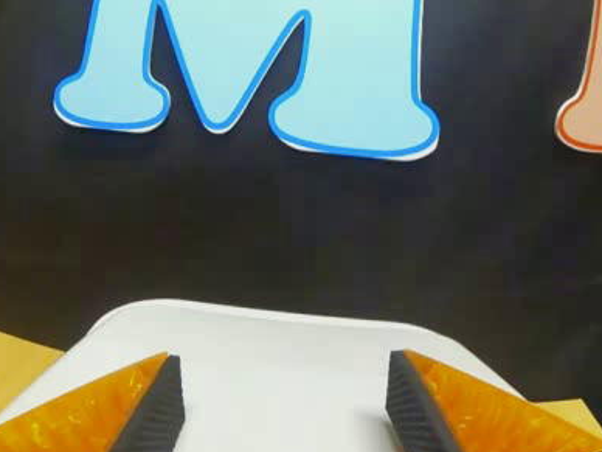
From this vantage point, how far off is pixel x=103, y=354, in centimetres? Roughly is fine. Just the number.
21
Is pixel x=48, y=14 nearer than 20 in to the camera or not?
Yep.
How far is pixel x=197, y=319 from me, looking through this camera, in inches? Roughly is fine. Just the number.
10
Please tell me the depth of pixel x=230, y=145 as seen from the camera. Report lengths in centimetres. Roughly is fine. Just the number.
42
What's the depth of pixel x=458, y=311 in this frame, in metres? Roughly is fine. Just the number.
0.52
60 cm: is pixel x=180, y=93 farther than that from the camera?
Nope.
